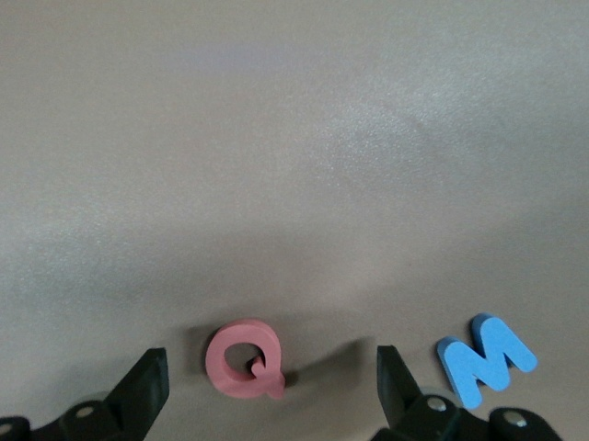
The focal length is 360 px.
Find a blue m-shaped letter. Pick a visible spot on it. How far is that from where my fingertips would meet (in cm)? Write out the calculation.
Where the fingertips would meet: pixel (273, 351), depth ≈ 16.4 cm
Blue m-shaped letter: pixel (498, 344), depth ≈ 15.6 cm
Forward = object depth - fingertip depth = 15.6 - 16.4 = -0.8 cm
Right of the fingertips ≈ 10.0 cm
Down from the fingertips ≈ -0.6 cm
Straight-line distance = √(forward² + right² + down²) = √((-0.8)² + 10.0² + (-0.6)²) = 10.0 cm
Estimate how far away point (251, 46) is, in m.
0.151
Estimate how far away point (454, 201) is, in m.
0.159
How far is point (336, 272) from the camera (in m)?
0.158
